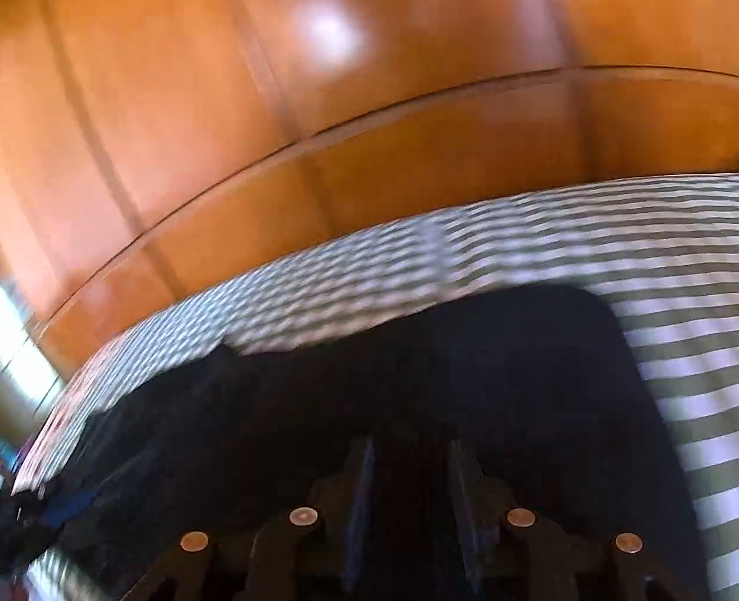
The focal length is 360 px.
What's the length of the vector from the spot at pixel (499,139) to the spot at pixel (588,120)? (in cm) That's roughly 12.5 cm.
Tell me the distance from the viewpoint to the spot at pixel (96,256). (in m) 0.629 m or so.
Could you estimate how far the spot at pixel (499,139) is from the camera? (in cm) The spot at pixel (499,139) sits about 40.7 cm away.
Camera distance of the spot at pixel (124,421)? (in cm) It's roughly 27.9 cm from the lens.
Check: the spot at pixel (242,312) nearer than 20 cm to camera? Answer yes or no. No
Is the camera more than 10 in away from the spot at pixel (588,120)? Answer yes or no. Yes
